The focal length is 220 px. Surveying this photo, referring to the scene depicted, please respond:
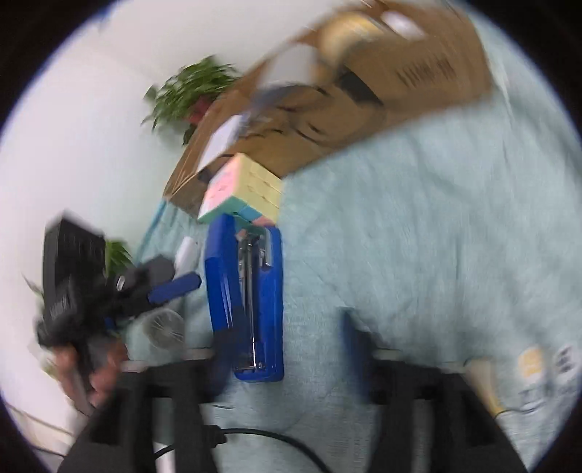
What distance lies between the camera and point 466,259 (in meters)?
0.091

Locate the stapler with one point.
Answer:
(251, 298)

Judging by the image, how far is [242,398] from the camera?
0.487 feet

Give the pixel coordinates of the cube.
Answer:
(244, 193)

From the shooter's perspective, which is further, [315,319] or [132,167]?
[132,167]

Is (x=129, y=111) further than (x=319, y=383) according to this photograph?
Yes

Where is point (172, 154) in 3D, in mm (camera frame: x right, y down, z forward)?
(-555, -434, 842)

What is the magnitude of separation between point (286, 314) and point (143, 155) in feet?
3.152

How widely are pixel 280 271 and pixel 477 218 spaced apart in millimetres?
140

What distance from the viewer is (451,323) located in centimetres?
8.5

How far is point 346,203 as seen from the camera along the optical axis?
16.2 centimetres

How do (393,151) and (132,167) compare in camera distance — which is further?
(132,167)

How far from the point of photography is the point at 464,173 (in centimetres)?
10.4

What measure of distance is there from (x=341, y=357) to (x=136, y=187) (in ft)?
3.093

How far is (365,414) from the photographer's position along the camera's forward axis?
91 millimetres

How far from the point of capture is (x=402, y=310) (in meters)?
0.106

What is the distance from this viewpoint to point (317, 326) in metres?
0.138

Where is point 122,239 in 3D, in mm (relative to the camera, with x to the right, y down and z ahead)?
(-646, -38, 660)

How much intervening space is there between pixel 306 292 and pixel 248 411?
0.108 meters
